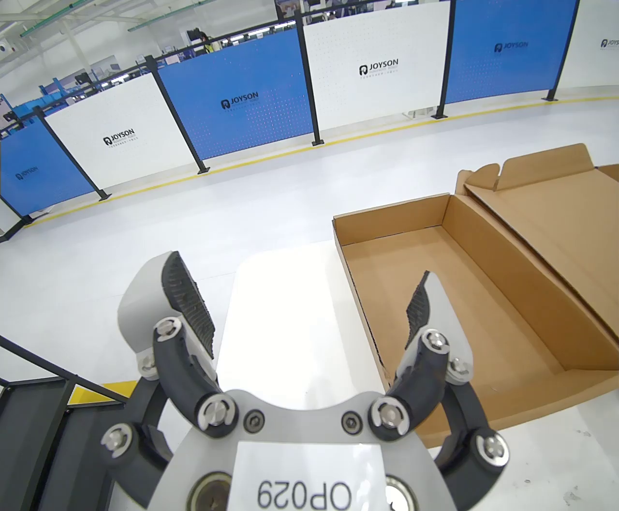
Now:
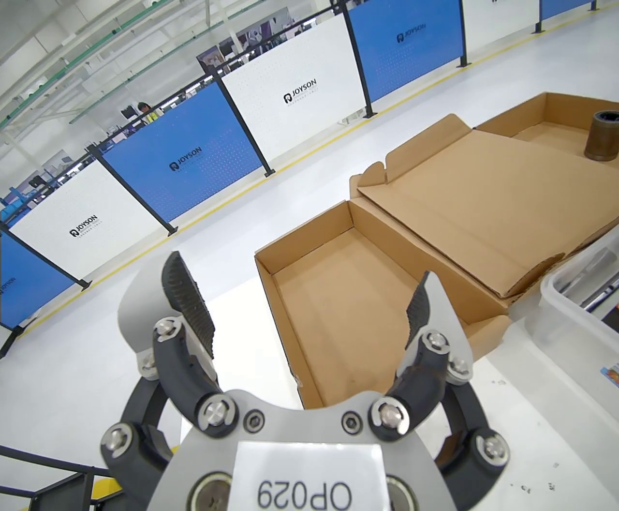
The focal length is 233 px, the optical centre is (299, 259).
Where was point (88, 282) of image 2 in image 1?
[107, 194]
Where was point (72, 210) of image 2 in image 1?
[111, 118]
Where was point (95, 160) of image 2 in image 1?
[145, 75]
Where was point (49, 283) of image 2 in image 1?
[68, 182]
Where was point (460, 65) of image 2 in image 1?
[546, 98]
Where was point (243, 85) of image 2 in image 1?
[319, 43]
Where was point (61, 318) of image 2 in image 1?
[72, 221]
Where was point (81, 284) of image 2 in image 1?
[100, 194]
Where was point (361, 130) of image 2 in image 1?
[425, 129]
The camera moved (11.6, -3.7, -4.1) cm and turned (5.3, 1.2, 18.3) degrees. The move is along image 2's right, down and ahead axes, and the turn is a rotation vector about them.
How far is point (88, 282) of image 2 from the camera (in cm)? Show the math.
Match in image 1: (107, 194)
Lens distortion: too large to triangulate
Estimated depth: about 275.9 cm
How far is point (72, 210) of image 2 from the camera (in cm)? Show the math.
Match in image 1: (111, 118)
Lens distortion: too large to triangulate
Estimated depth: about 225.5 cm
